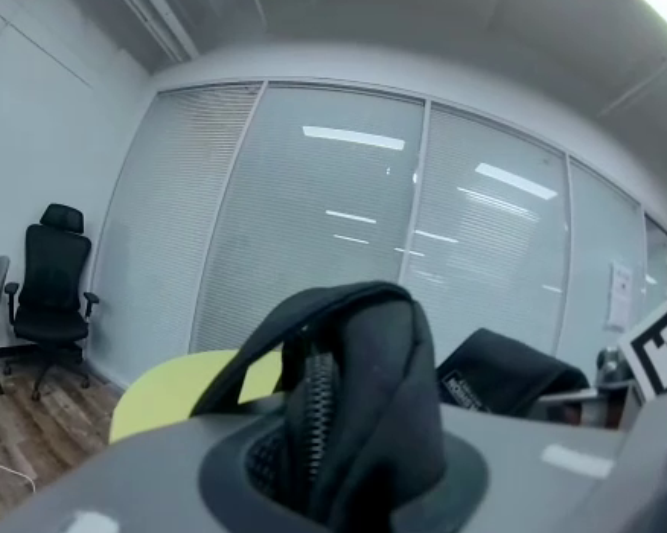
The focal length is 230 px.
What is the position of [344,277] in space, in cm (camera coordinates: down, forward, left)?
(5.9, 118.6, -6.0)

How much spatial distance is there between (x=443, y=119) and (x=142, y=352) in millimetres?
2505

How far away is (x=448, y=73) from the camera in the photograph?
1294 mm

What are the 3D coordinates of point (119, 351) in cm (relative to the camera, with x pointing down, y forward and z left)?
(60.2, 122.2, 153.4)

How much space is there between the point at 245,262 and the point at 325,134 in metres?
0.90

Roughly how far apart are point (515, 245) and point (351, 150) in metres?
1.12

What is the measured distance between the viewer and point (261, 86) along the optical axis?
1365 mm

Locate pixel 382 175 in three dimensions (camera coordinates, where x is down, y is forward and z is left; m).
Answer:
(-0.514, 1.242, -0.281)

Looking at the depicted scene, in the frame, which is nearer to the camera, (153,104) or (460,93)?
(460,93)

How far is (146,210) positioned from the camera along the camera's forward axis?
1311 millimetres

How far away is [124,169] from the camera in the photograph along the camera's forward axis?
1.38 m

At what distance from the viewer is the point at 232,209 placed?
1264 millimetres

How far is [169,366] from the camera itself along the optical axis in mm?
641

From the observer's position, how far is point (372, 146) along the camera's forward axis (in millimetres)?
1267

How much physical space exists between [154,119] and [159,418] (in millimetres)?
2160

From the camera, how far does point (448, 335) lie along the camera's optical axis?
111.9cm

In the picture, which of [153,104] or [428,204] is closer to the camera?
[428,204]

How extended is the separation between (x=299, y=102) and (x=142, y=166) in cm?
126.4

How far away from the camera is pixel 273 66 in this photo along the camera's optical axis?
1.38 metres

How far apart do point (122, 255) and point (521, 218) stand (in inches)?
104.69
